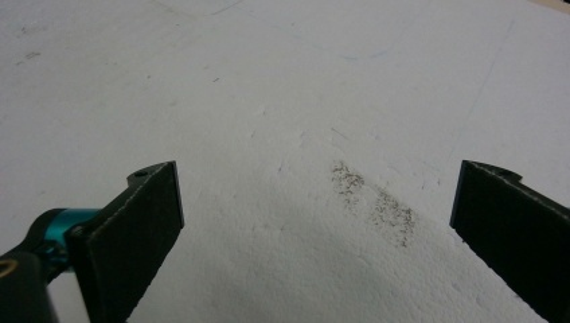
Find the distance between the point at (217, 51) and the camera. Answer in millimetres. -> 211 millimetres
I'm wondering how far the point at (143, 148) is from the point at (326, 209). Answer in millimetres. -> 104 millimetres
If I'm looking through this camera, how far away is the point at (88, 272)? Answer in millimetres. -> 56 millimetres
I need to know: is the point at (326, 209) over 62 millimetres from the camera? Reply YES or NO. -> YES
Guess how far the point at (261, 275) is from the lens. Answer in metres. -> 0.13 metres
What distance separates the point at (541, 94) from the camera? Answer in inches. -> 8 inches
